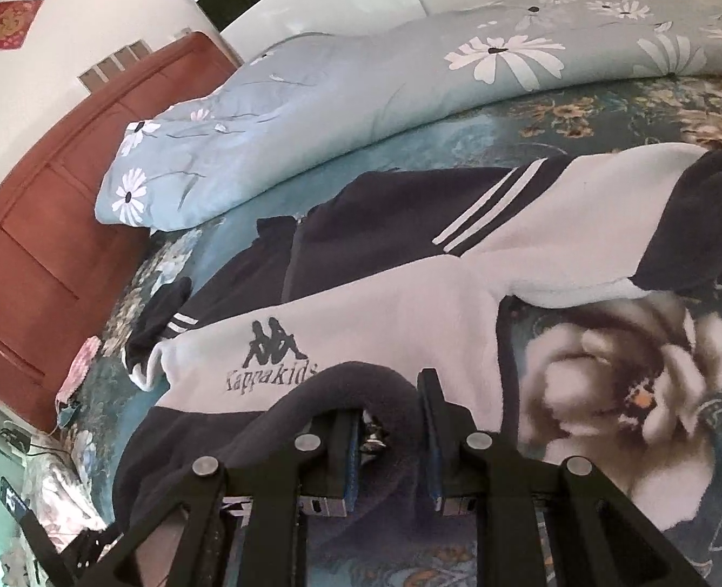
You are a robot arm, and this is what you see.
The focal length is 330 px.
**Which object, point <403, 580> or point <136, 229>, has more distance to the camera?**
point <136, 229>

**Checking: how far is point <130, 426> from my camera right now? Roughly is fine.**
397 millimetres

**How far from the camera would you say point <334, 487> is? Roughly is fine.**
69 millimetres

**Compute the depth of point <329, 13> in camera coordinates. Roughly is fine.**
1222 millimetres

